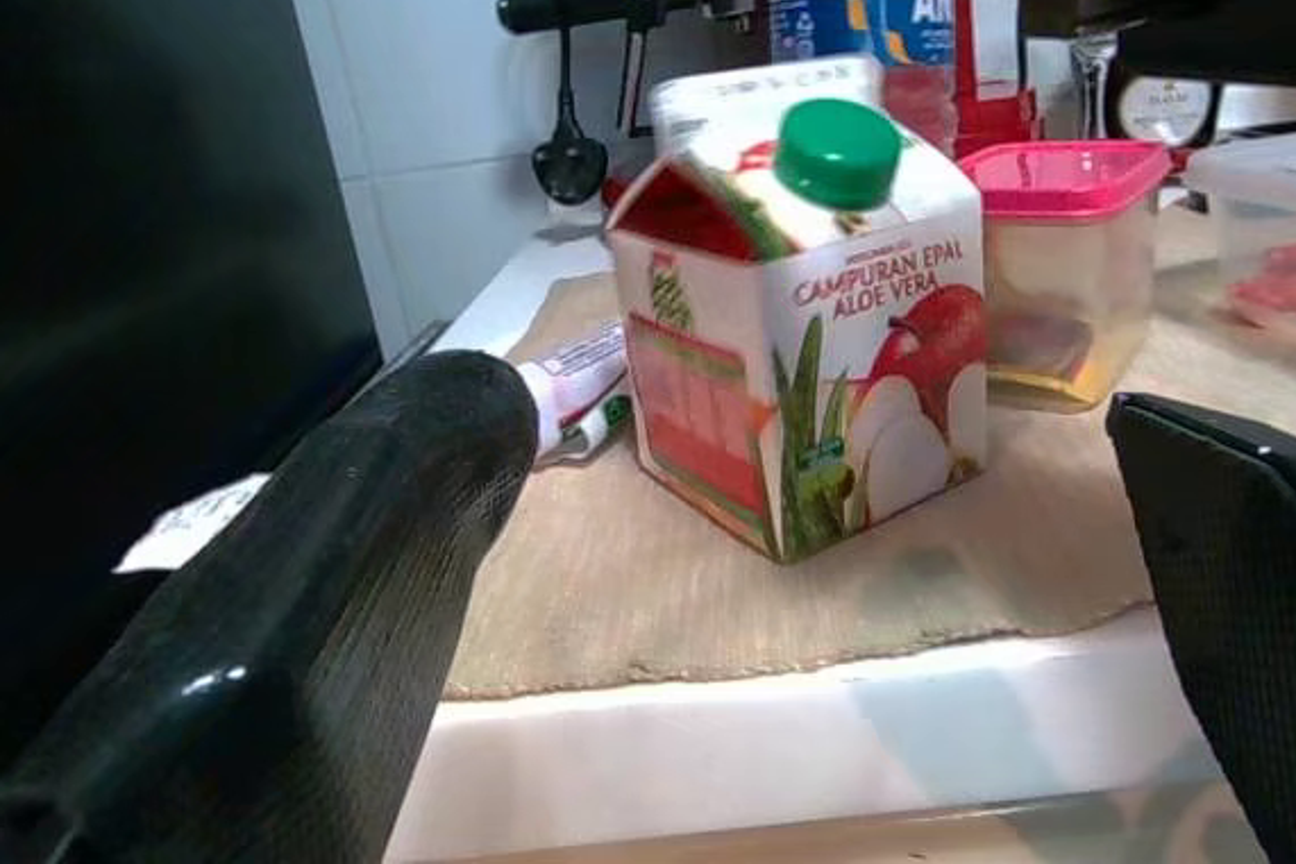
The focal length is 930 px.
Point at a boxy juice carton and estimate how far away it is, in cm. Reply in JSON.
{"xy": [800, 268], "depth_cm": 19.2}
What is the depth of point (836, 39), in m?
0.289
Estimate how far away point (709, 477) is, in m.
0.223
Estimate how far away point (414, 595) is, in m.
0.071
